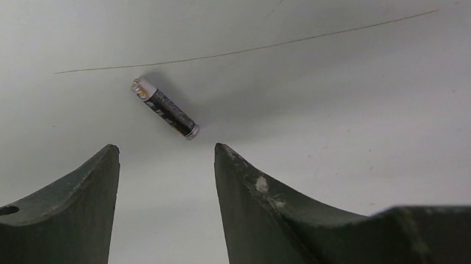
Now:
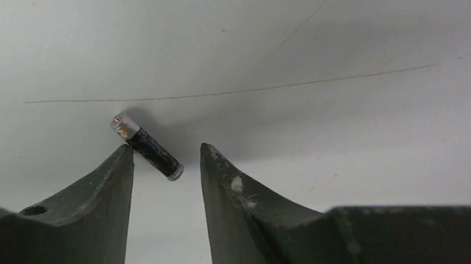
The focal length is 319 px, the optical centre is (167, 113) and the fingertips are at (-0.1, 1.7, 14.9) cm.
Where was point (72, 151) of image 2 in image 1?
[97, 116]
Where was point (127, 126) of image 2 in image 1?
[145, 88]
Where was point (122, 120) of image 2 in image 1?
[140, 83]
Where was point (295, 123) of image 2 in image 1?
[305, 79]
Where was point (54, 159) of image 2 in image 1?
[82, 125]
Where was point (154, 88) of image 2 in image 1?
[169, 52]
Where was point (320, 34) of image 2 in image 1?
out of view
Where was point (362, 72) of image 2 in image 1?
[363, 24]
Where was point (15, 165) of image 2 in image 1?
[47, 133]
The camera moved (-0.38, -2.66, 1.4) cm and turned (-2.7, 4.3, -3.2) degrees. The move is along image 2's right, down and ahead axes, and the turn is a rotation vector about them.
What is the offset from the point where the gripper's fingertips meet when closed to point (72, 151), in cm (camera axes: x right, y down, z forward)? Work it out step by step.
Same point in image 1: (97, 116)
Lens distortion: small
Without the rotation = (97, 116) rotated by (2.7, -4.3, 3.2) degrees = (72, 96)
Shift in y = 96 - 151 = -55 px
Pixels from centre = 96 - 113 = -17 px
Depth = (focal length · move down - pixels from centre · move ahead) / shift = (319 · (-2.66) - (-17) · 1.4) / (-55) = (-848.54 - (-23.8)) / (-55) = -824.74 / (-55) = 15.0 cm
Right of the camera = (x - centre x) · depth / focal length = (72 - 167) · 15.0 / 319 = -4.5 cm
Down from the camera = (y - centre y) · depth / focal length = (151 - 113) · 15.0 / 319 = 1.8 cm
Offset = (right, down, depth) - fingertips = (-4.5, 1.8, 15.0) - (-0.1, 1.7, 14.9) = (-4.4, 0.1, 0.1) cm
If I closed now, would that point be between the fingertips? maybe
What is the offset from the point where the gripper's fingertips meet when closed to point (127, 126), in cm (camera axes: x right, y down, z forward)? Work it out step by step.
Same point in image 1: (145, 88)
Lens distortion: small
Without the rotation = (145, 88) rotated by (2.7, -4.3, 3.2) degrees = (122, 71)
Shift in y = 71 - 126 = -55 px
Pixels from centre = 71 - 113 = -42 px
Depth = (focal length · move down - pixels from centre · move ahead) / shift = (319 · (-2.66) - (-42) · 1.4) / (-55) = (-848.54 - (-58.8)) / (-55) = -789.74 / (-55) = 14.4 cm
Right of the camera = (x - centre x) · depth / focal length = (127 - 167) · 14.4 / 319 = -1.8 cm
Down from the camera = (y - centre y) · depth / focal length = (126 - 113) · 14.4 / 319 = 0.6 cm
Offset = (right, down, depth) - fingertips = (-1.8, 0.6, 14.4) - (-0.1, 1.7, 14.9) = (-1.7, -1.1, -0.5) cm
If I closed now, would that point be between the fingertips? maybe
